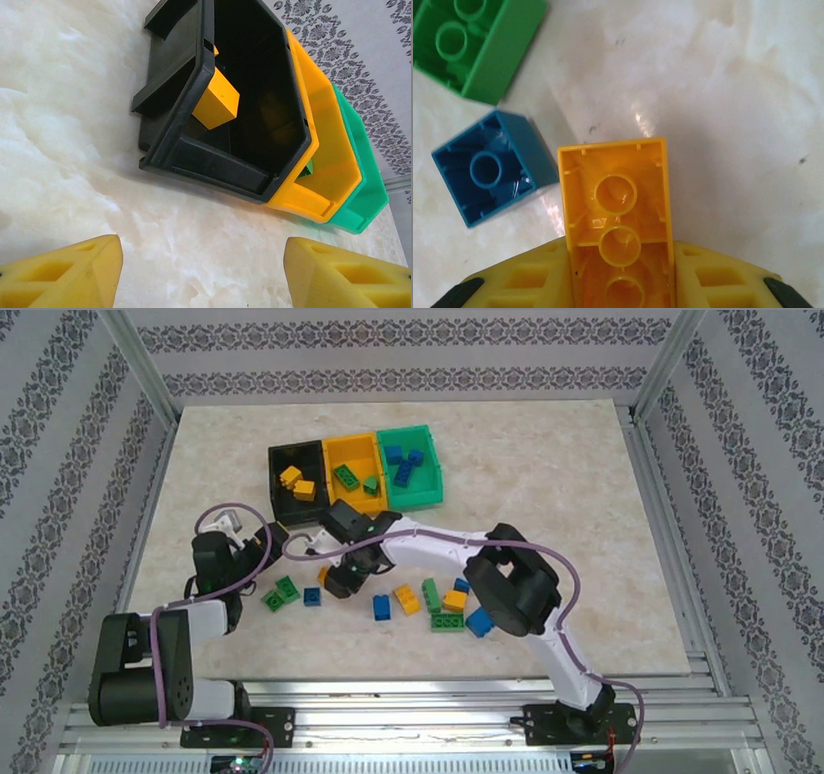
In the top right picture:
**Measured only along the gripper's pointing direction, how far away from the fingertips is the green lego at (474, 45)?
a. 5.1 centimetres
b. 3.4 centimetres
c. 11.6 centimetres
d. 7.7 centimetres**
b.

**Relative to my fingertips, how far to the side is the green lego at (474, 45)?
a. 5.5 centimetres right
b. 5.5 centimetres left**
b.

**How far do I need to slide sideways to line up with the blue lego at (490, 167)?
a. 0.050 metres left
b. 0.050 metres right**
a.

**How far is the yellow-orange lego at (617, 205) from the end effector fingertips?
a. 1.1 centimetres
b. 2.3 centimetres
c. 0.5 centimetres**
b.

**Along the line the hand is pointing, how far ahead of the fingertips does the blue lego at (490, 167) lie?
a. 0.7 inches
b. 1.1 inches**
a.

